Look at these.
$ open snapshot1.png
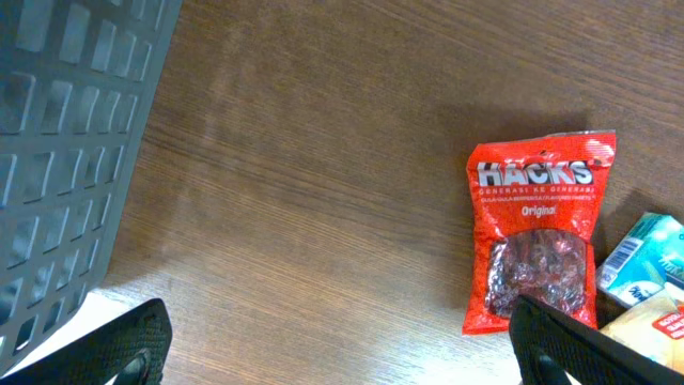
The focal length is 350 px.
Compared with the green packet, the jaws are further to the left in the image.
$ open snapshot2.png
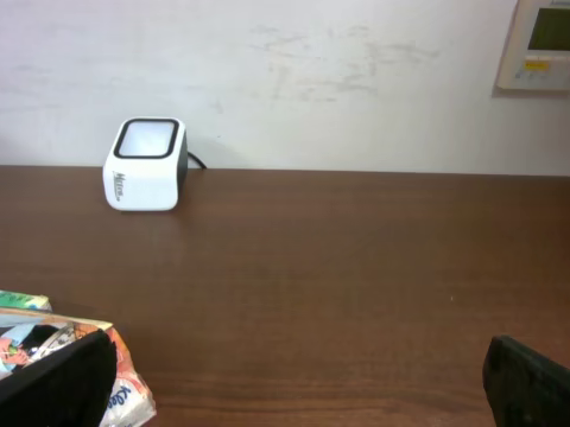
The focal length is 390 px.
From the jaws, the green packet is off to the left as seen in the photo.
